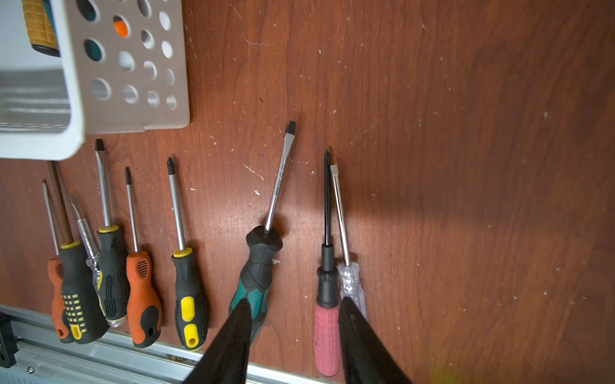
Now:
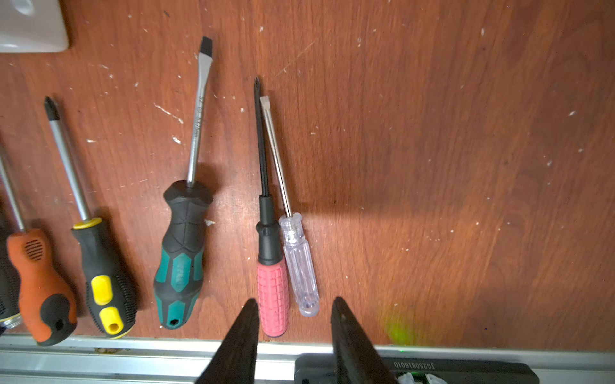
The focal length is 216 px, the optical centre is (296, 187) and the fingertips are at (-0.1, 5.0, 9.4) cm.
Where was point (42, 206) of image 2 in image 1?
[150, 234]
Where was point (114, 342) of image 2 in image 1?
[186, 353]
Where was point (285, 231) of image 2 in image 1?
[343, 279]
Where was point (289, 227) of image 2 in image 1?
[348, 276]
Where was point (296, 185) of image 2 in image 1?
[355, 237]
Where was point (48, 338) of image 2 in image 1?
[142, 341]
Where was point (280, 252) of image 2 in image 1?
[337, 297]
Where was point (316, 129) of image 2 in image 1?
[376, 191]
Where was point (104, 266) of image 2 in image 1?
[191, 289]
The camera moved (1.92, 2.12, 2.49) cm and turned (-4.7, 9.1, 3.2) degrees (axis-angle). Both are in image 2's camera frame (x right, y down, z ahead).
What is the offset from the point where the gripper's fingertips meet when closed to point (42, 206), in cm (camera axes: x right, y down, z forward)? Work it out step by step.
Same point in image 1: (150, 234)
Lens distortion: small
Without the rotation = (150, 234) rotated by (4.7, -9.1, -3.2) degrees = (100, 231)
Parallax in x = 100 - 42 = 58 px
Pixels from centre = 100 - 296 = -196 px
Depth = (focal length × move right - pixels from centre × move ahead) / parallax = (216 × 1.92 - (-196) × 2.49) / 58 = (414.72 - (-488.04)) / 58 = 902.76 / 58 = 15.6 cm
Right of the camera = (x - centre x) × depth / focal length = (42 - 296) × 15.6 / 216 = -18.3 cm
Down from the camera = (y - centre y) × depth / focal length = (206 - 187) × 15.6 / 216 = 1.4 cm
From the fingertips = (right, down, depth) - fingertips = (-18.3, 1.4, 15.6) - (-0.1, 5.0, 9.4) = (-18.2, -3.6, 6.2) cm
Between the fingers? no
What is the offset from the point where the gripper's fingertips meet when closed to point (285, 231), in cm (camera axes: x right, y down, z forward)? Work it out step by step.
Same point in image 1: (343, 279)
Lens distortion: small
Without the rotation = (343, 279) rotated by (4.7, -9.1, -3.2) degrees = (311, 255)
Parallax in x = 311 - 285 = 26 px
Pixels from centre = 311 - 296 = 15 px
Depth = (focal length × move right - pixels from centre × move ahead) / parallax = (216 × 1.92 - 15 × 2.49) / 26 = (414.72 - 37.35) / 26 = 377.37 / 26 = 14.5 cm
Right of the camera ≈ -0.7 cm
Down from the camera ≈ 2.8 cm
From the fingertips = (right, down, depth) - fingertips = (-0.7, 2.8, 14.5) - (-0.1, 5.0, 9.4) = (-0.6, -2.2, 5.1) cm
Between the fingers? no
